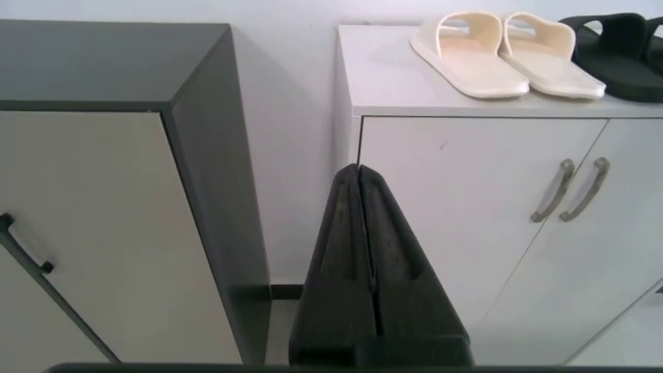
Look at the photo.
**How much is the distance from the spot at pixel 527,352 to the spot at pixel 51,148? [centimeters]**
83.9

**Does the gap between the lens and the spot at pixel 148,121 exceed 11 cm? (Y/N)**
Y

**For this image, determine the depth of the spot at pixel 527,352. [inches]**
27.0

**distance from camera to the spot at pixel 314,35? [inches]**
19.0

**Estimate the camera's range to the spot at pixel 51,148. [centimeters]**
29.8

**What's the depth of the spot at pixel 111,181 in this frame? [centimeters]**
32.4

